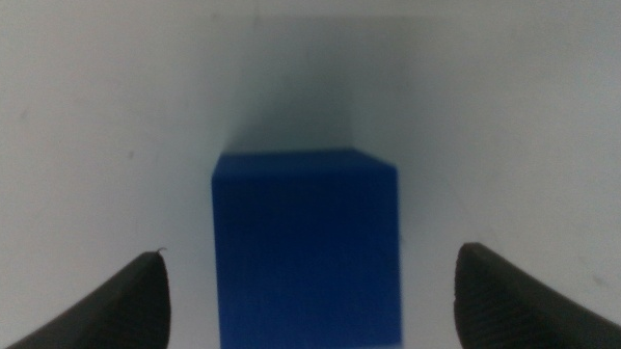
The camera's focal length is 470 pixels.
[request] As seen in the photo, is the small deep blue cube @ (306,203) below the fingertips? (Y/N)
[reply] N
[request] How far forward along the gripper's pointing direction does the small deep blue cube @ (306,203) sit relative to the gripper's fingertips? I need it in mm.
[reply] ~20mm
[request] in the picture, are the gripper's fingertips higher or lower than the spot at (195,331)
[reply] higher
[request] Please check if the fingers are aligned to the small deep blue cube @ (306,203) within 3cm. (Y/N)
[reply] Y
